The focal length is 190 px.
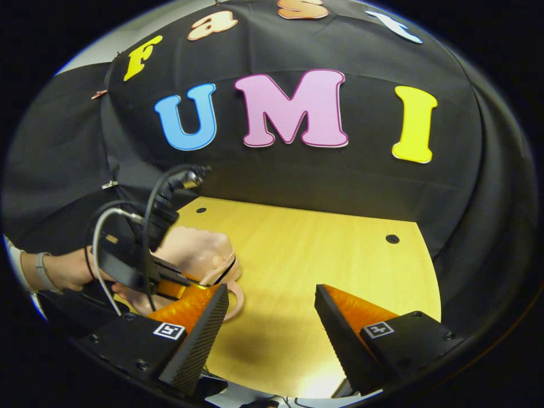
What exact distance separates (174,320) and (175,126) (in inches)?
33.54

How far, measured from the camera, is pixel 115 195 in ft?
2.553

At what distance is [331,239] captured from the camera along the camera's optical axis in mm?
581

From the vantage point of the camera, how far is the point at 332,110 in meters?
0.462

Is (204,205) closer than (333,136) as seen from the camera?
No

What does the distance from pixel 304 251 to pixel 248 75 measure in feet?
2.275

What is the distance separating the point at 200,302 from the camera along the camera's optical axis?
0.106 meters

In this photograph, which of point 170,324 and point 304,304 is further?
point 304,304

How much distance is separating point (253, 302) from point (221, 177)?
24.48 inches

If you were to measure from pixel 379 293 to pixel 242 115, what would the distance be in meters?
0.755

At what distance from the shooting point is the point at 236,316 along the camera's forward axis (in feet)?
1.151

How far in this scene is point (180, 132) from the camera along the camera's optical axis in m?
0.686

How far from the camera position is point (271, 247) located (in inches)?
23.06

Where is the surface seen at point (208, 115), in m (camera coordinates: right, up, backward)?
(-0.246, 0.397, -0.602)

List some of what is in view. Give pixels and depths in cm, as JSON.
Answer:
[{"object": "table", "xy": [311, 255], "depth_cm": 52.9}]

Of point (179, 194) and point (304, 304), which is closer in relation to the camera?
point (304, 304)

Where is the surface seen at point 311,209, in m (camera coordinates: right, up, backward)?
(0.165, -0.025, -0.748)

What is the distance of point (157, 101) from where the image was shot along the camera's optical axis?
60.4cm
